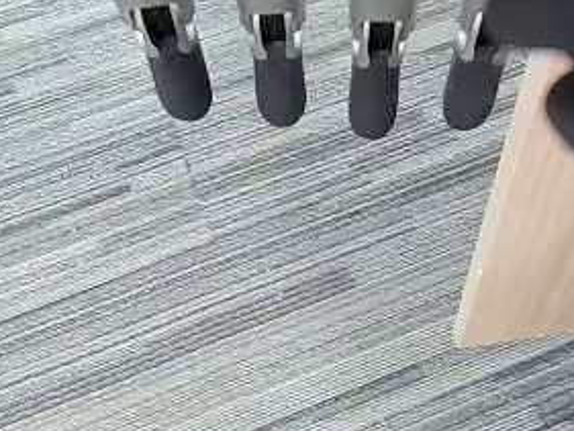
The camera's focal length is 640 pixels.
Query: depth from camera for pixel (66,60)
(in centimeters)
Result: about 74.9cm
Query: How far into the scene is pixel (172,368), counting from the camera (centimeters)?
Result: about 52.7cm
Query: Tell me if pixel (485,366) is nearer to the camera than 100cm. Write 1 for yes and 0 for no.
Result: 1
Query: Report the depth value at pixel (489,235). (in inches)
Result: about 13.2in
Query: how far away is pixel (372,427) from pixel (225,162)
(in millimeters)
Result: about 299mm
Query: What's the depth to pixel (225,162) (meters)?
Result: about 0.643m
